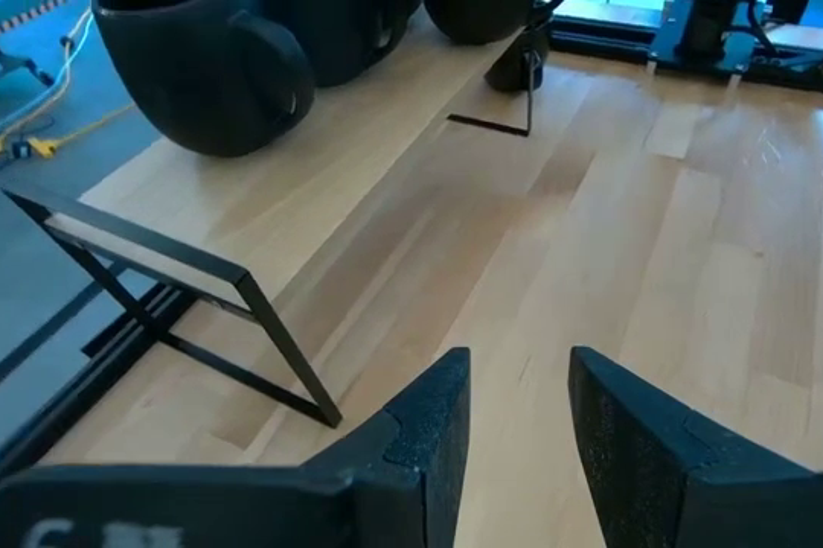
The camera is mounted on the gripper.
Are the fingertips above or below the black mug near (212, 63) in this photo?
In the photo, the fingertips are below the black mug near (212, 63).
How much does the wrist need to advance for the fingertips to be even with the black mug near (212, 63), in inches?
In the gripper's forward direction, the gap from the tips to the black mug near (212, 63) measures 8.9 in.
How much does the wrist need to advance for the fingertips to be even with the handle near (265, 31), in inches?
In the gripper's forward direction, the gap from the tips to the handle near (265, 31) measures 9.1 in.
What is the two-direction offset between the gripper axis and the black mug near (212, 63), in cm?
The sideways and vertical offset from the gripper's axis to the black mug near (212, 63) is 16.8 cm left and 7.7 cm up.
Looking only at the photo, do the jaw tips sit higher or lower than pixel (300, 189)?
The jaw tips are lower in the photo.
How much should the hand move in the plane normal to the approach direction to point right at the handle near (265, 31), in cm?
Aligning the claw with the handle near (265, 31) in the gripper frame takes 13.5 cm left and 9.5 cm up.
